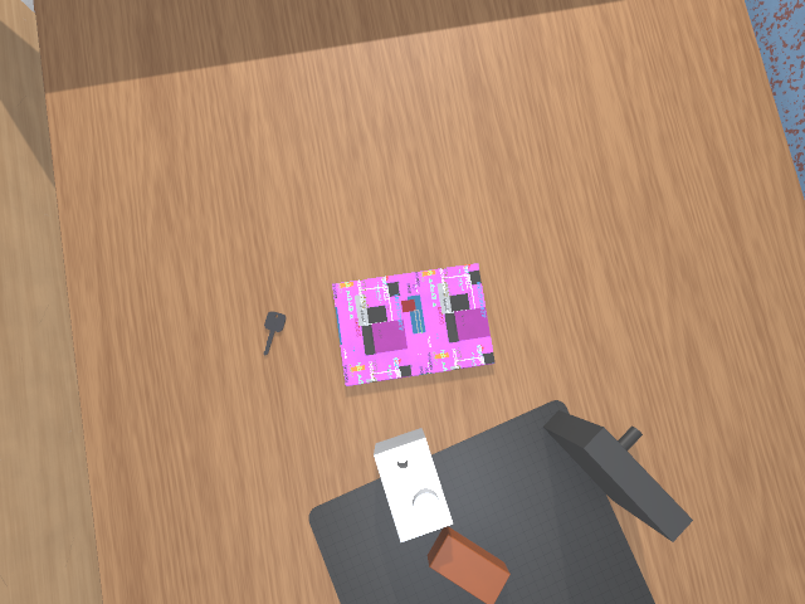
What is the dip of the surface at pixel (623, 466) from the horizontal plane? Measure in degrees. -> about 0°
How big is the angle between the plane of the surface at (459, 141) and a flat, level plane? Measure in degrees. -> about 0°
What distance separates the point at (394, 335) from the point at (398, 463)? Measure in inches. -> about 6 inches
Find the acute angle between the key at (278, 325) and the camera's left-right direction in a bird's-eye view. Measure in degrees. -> about 75°
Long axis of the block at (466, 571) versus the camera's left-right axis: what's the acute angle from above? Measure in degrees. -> about 32°
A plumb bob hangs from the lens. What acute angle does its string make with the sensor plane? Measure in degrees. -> about 84°
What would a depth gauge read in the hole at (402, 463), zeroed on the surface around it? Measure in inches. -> about 1 inch
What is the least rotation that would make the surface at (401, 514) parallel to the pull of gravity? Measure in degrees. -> about 90°
